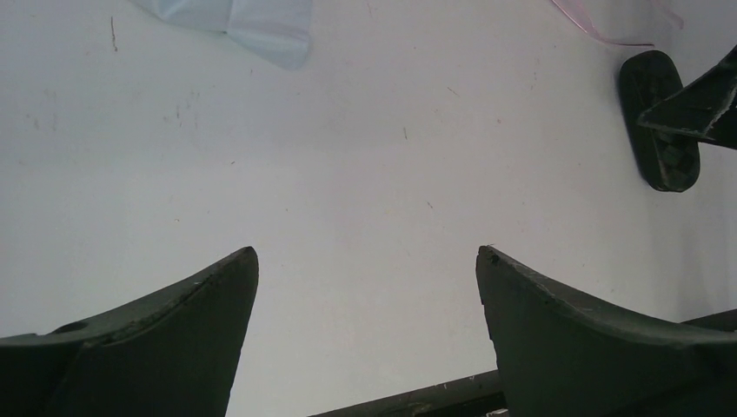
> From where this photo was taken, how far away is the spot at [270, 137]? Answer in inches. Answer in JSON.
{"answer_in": 12.1}
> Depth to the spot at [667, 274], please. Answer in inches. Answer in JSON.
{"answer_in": 17.6}
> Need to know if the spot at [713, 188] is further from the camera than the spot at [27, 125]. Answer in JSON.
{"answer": true}
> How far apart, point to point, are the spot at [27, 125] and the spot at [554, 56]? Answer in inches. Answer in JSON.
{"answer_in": 18.6}
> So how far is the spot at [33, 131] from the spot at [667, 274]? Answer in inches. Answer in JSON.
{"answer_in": 25.1}
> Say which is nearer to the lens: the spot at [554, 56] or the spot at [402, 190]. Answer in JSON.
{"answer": "spot at [402, 190]"}
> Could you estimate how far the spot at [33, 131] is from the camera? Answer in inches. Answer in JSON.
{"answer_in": 10.1}
